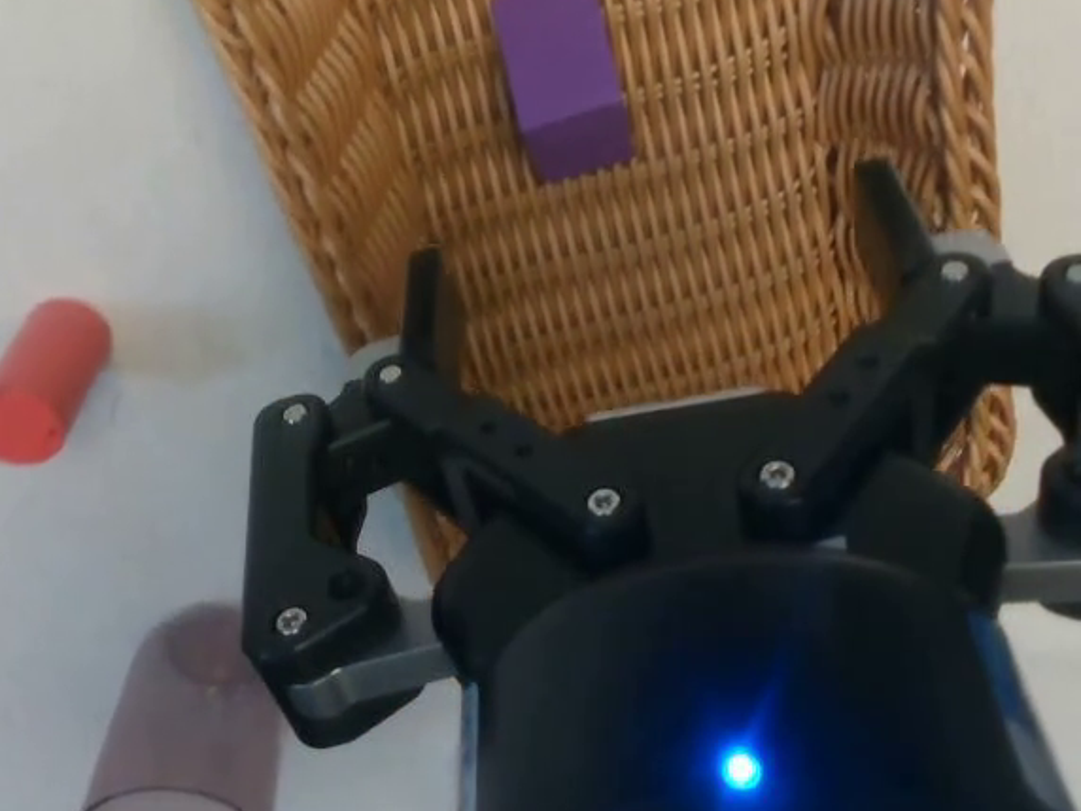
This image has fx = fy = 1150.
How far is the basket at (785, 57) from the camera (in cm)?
32.0
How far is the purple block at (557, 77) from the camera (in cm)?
32.2
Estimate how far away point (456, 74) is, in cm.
35.3
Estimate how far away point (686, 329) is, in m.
0.405
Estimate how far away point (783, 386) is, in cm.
41.9
